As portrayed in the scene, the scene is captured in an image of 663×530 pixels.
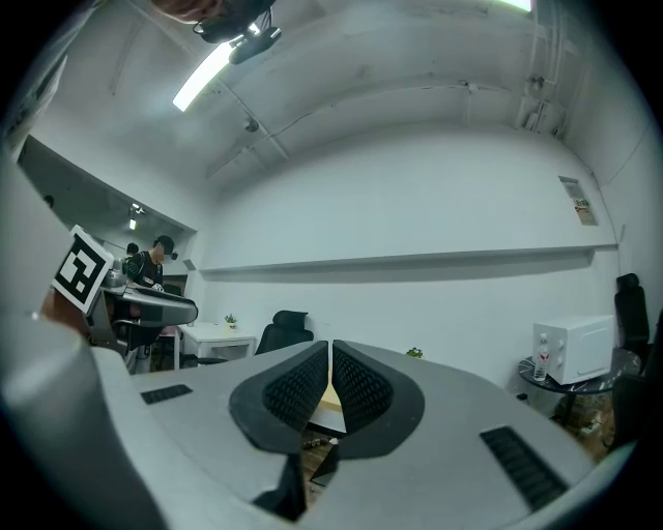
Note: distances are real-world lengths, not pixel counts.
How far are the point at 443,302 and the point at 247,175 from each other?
10.876ft

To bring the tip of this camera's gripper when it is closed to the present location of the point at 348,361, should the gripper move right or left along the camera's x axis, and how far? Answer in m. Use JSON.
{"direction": "right", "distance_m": 0.018}

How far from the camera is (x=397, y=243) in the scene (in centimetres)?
103.9

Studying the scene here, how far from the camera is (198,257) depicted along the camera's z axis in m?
2.180

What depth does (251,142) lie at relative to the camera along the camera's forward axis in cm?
178.8

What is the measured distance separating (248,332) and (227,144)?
2.746 m

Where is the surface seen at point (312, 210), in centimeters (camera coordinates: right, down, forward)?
(-17.4, -51.6, 145.1)

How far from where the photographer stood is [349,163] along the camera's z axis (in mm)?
1468

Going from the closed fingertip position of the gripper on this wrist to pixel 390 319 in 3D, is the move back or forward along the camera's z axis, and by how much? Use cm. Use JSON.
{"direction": "forward", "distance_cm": 95.6}

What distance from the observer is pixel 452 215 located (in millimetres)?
929

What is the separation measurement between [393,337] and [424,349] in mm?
234

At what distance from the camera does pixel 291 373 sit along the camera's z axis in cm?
7.0

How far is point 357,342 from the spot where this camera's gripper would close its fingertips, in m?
1.146

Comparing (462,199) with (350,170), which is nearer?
(462,199)

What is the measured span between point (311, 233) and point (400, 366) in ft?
4.444

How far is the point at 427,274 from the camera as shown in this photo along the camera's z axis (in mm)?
1049

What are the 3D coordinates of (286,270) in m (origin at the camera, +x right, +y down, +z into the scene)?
(-0.448, 0.066, 1.555)

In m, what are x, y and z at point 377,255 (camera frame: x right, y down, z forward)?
(0.332, -0.064, 1.071)

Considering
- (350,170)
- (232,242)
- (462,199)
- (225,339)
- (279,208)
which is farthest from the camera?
(232,242)

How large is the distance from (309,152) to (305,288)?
1.782 m

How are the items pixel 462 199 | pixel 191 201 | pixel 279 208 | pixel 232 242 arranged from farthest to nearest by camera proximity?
pixel 191 201 > pixel 232 242 > pixel 279 208 > pixel 462 199

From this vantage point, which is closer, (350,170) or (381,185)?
(381,185)

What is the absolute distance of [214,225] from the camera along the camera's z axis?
2322 millimetres

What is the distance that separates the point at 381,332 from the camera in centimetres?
105.4

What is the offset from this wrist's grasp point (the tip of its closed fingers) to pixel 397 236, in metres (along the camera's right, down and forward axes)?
(0.482, -0.250, 0.945)

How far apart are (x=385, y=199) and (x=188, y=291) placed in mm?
3136
